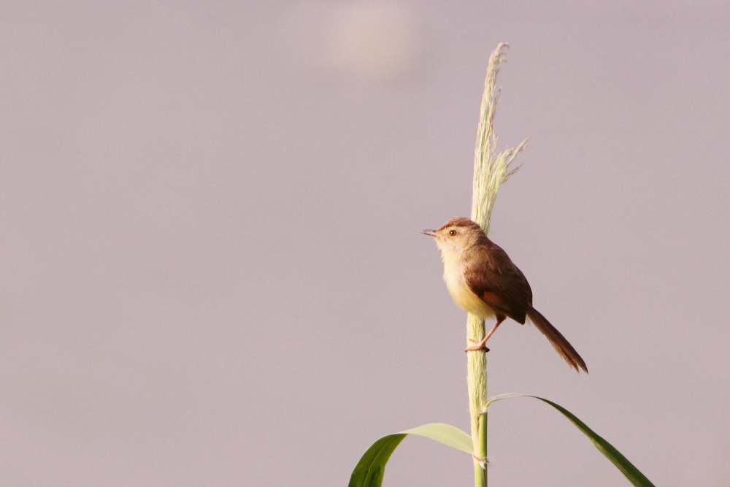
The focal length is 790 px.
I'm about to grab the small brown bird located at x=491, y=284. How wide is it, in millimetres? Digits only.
38
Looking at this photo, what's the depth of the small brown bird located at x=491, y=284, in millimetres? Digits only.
439
